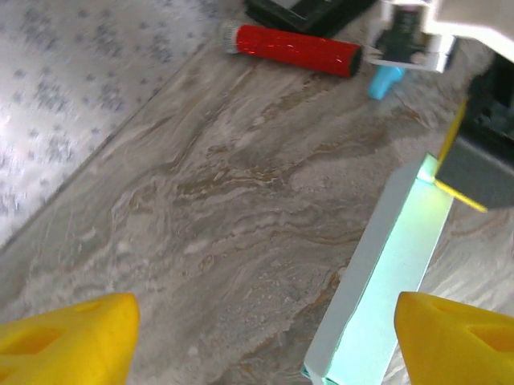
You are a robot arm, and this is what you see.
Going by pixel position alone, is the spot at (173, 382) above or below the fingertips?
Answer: In the 2D image, the spot at (173, 382) is below the fingertips.
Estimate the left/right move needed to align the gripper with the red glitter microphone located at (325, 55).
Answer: 7.7 centimeters right to line up with the red glitter microphone.
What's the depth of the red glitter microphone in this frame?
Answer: Roughly 40.1 centimeters from the viewpoint.
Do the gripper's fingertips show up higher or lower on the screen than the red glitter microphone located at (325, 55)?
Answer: In the image, the gripper's fingertips appear lower than the red glitter microphone located at (325, 55).
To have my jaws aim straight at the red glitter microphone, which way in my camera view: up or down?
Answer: I'd say up.
